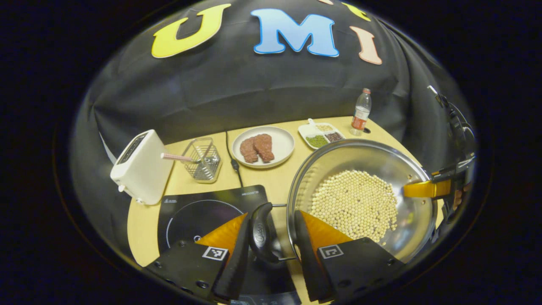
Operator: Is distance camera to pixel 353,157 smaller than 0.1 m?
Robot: no
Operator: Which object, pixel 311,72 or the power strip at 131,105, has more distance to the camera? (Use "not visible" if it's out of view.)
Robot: not visible
